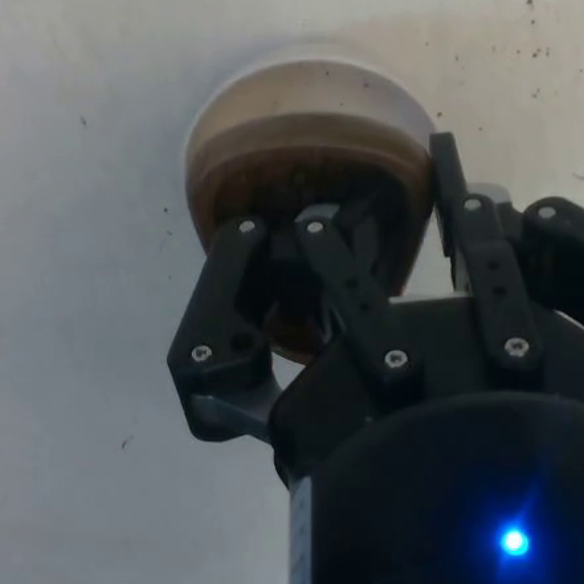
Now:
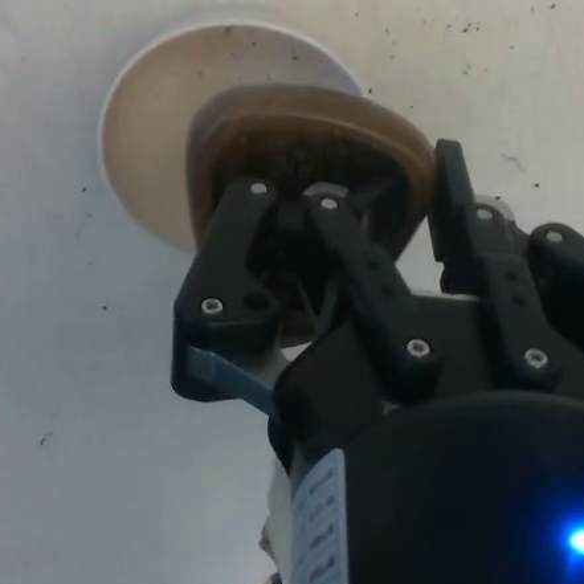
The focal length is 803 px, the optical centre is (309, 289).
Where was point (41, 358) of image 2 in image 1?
[125, 367]
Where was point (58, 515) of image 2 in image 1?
[139, 515]
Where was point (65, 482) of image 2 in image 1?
[145, 484]
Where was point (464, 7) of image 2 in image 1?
[533, 33]
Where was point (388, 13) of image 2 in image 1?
[458, 42]
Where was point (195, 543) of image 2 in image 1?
[267, 545]
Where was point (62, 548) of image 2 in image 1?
[142, 546]
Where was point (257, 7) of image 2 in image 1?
[330, 39]
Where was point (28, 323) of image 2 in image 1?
[113, 335]
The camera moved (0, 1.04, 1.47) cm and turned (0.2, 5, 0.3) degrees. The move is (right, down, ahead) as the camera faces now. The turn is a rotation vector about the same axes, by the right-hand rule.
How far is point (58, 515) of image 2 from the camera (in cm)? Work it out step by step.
Same point in image 1: (139, 515)
Lens distortion: small
Without the rotation = (139, 515) rotated by (-0.2, -5, -0.3) degrees = (65, 524)
Shift in y = 524 - 515 = 9 px, too small to triangulate
Depth by eye ≈ 58.8 cm
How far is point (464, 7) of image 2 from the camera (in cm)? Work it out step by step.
Same point in image 1: (533, 33)
Lens distortion: small
Without the rotation = (533, 33) rotated by (-0.2, -5, -0.3) degrees = (458, 40)
Shift in y = 40 - 7 = 33 px
Pixels from centre = 40 - 289 = -249 px
Depth = (focal length * move down - pixels from centre * move ahead) / shift = (803 * 1.04 - (-249) * 1.47) / 33 = (835.12 - (-366.03)) / 33 = 1201.15 / 33 = 36.4 cm
